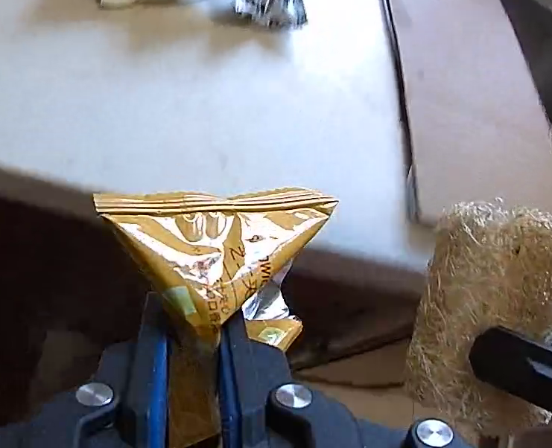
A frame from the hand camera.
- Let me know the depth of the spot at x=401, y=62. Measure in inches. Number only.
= 12.8
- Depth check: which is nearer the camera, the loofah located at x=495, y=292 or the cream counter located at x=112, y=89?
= loofah
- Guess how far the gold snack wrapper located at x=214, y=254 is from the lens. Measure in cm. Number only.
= 10.9
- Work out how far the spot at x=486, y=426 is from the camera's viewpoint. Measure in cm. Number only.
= 14.3
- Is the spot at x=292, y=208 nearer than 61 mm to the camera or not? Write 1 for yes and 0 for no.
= 0
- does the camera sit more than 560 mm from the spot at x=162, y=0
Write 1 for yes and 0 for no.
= 0
